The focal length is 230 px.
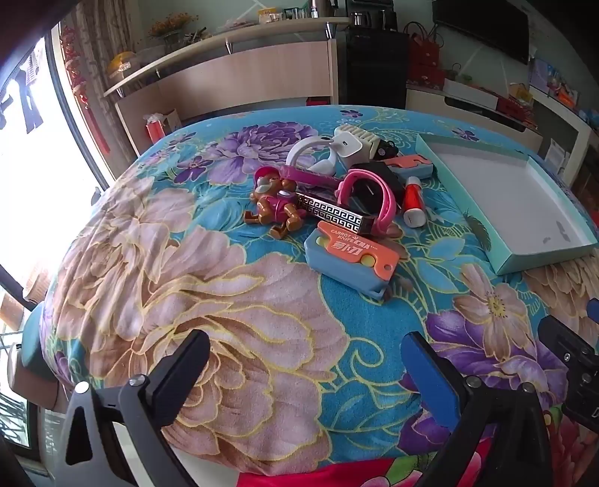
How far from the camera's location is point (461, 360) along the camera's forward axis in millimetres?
123

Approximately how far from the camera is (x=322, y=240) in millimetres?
173

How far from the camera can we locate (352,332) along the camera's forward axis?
0.147 m

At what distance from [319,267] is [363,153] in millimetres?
140

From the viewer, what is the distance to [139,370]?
13.8 centimetres

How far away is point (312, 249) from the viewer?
16.8 cm

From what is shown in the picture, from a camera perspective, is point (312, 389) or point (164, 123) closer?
point (312, 389)

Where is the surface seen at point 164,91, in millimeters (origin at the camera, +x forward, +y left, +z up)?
(1063, 1002, 1239)

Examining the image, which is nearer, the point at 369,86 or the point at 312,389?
the point at 312,389

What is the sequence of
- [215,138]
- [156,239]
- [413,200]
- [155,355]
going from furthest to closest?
[215,138] > [156,239] > [413,200] > [155,355]

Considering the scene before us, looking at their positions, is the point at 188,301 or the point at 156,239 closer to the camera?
the point at 188,301

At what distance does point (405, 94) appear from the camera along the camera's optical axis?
0.964 m

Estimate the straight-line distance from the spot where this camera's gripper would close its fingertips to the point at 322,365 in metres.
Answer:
0.033

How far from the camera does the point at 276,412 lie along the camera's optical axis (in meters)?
0.121

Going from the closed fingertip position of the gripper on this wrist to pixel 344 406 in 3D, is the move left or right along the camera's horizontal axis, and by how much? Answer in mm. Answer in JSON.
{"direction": "right", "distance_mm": 25}

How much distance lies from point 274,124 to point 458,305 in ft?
1.358

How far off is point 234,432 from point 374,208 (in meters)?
0.220

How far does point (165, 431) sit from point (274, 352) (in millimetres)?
108

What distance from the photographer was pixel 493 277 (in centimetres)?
15.7

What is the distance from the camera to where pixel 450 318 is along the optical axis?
0.466 ft

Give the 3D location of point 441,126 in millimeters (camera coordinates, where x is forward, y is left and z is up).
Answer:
(349, -283, 285)

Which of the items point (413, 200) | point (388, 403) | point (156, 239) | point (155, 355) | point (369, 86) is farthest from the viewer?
point (369, 86)

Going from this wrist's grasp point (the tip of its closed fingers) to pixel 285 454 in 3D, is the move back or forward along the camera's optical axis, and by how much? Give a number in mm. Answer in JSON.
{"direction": "back", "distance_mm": 26}

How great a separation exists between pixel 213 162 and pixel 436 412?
373 millimetres

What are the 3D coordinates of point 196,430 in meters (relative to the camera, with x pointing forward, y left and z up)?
(0.113, 0.073, -0.113)

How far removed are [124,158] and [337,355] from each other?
1.679 meters

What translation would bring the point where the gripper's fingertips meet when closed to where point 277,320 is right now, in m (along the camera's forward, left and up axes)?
(0.026, 0.018, -0.004)
